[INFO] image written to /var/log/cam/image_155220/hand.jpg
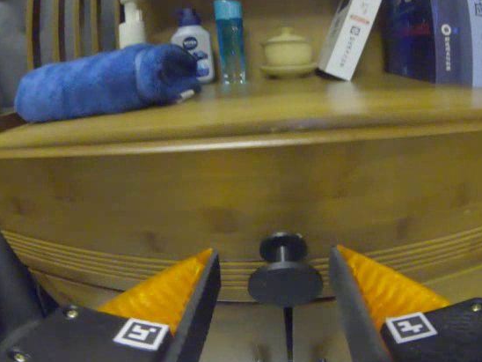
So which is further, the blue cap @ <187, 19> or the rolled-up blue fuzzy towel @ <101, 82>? blue cap
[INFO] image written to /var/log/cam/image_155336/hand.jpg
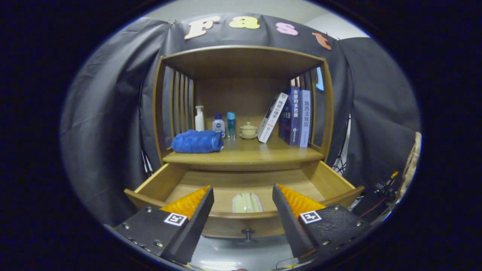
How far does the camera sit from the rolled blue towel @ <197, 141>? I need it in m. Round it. 0.38
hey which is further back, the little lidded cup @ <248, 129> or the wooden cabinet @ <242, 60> little lidded cup
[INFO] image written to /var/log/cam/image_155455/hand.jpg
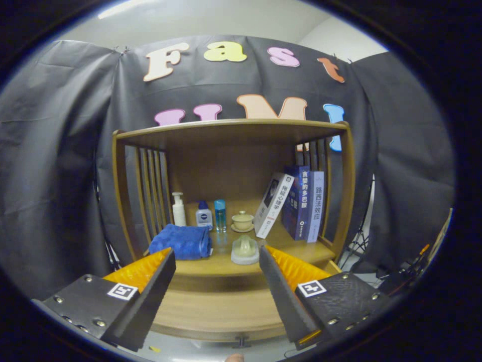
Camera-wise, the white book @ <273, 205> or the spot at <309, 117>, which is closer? white book @ <273, 205>
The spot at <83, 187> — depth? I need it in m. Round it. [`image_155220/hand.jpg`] 0.17
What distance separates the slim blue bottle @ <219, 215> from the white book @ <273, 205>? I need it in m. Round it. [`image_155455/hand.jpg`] 0.21
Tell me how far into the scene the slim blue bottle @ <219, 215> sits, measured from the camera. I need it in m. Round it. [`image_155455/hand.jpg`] 0.60
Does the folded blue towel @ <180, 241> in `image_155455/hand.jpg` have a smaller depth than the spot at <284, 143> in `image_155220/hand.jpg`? No
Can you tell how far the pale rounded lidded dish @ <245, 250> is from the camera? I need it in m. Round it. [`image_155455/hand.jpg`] 0.40
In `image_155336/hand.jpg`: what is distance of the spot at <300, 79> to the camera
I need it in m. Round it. 0.48
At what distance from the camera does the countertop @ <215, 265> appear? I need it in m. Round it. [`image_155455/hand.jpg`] 0.37
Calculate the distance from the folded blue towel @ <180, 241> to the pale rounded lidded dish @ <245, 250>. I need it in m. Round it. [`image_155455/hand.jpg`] 0.18
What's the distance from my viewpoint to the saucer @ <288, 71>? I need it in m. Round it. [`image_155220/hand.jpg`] 0.36
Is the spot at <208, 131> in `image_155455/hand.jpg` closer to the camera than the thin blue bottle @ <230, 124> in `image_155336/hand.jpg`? Yes
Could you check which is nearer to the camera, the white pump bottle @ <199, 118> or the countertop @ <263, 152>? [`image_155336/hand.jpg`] countertop
